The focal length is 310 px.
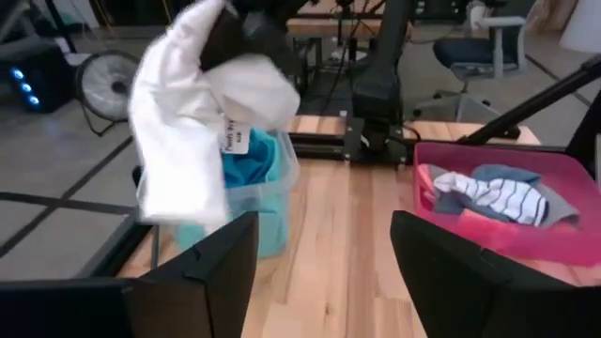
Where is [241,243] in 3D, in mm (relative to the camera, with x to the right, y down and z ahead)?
(-16, 19, 82)

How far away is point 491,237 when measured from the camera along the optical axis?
421 millimetres

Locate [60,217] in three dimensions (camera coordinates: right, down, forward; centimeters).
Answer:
(-139.0, 26.0, 172.7)

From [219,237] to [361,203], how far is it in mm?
468

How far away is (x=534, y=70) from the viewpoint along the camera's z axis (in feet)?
10.826

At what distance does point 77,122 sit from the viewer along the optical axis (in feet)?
8.755

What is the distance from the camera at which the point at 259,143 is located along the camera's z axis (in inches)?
15.82

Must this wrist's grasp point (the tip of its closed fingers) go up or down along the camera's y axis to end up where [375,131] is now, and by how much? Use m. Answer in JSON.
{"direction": "up", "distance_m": 0.097}

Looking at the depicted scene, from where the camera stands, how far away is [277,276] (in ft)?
1.385

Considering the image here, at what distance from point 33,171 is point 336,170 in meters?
2.456

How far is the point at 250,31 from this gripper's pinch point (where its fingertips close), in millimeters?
227

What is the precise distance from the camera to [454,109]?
2.526m

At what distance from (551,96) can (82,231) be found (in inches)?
79.54

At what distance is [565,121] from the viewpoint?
247.1cm

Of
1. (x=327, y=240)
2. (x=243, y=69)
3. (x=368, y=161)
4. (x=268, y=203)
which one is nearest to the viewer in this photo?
(x=243, y=69)

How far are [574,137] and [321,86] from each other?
216.8cm

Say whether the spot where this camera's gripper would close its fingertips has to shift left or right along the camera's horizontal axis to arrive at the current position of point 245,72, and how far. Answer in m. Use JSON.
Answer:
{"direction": "left", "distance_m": 0.062}

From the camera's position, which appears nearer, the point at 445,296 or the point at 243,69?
the point at 445,296

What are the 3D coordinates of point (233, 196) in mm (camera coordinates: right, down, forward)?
(-85, 30, 373)

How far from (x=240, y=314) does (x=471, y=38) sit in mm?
2964

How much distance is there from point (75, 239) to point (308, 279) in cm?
170.1

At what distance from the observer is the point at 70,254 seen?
4.965ft

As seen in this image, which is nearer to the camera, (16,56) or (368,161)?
(368,161)

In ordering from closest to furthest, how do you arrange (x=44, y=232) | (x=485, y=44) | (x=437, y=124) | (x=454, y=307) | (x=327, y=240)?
1. (x=454, y=307)
2. (x=327, y=240)
3. (x=437, y=124)
4. (x=44, y=232)
5. (x=485, y=44)

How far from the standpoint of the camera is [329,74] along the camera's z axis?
9.195ft

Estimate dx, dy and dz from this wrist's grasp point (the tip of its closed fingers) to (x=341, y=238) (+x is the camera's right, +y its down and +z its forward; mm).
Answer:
(50, 83, 363)

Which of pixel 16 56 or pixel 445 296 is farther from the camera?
pixel 16 56
